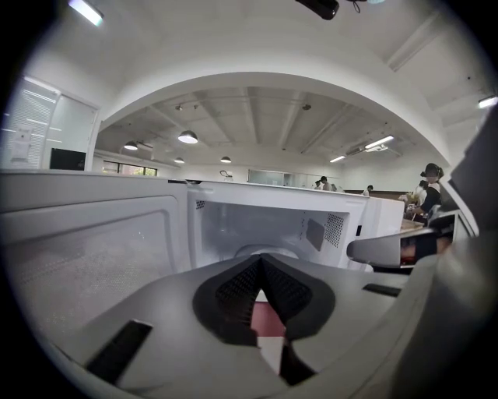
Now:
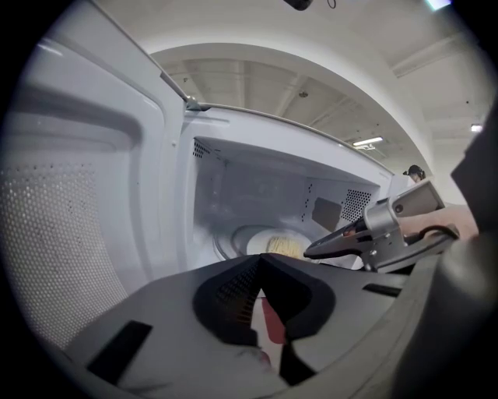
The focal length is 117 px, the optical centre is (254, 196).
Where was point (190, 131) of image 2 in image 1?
[192, 196]
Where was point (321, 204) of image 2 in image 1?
[312, 225]
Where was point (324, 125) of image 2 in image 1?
[333, 132]
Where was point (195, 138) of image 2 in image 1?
[196, 200]
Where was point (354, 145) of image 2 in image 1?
[366, 148]
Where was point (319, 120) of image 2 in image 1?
[327, 128]
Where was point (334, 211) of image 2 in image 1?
[320, 232]
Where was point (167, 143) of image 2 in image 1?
[181, 210]
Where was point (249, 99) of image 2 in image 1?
[257, 117]
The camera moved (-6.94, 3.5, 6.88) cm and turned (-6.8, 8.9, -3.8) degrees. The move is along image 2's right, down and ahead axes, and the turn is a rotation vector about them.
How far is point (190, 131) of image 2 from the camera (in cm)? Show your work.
In image 1: (192, 196)
Lens distortion: too large to triangulate
Depth by eye: about 9.6 cm
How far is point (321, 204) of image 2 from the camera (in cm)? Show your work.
In image 1: (312, 225)
Lens distortion: too large to triangulate
Depth by eye: about 30.7 cm
